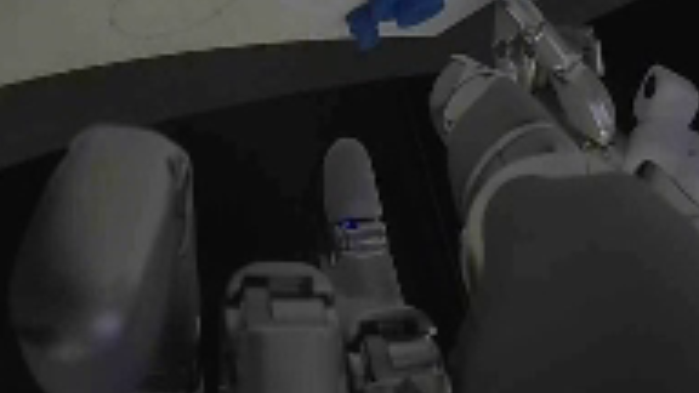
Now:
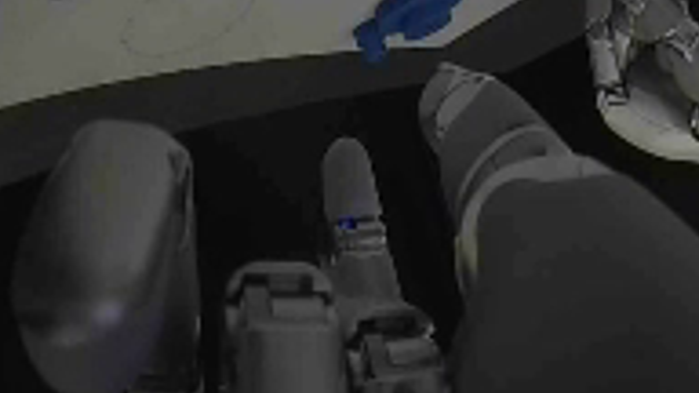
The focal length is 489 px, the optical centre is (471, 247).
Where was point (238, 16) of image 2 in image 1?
out of view
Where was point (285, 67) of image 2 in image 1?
[277, 53]
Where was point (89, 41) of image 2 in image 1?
[77, 22]
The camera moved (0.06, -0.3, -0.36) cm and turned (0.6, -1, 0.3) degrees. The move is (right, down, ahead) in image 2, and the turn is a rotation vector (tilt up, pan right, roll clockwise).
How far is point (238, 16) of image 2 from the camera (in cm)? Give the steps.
In image 1: out of view, so can't triangulate
Depth ≈ 22.1 cm
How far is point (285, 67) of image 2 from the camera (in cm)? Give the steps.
In image 1: (277, 53)
Lens distortion: too large to triangulate
Depth ≈ 33.9 cm
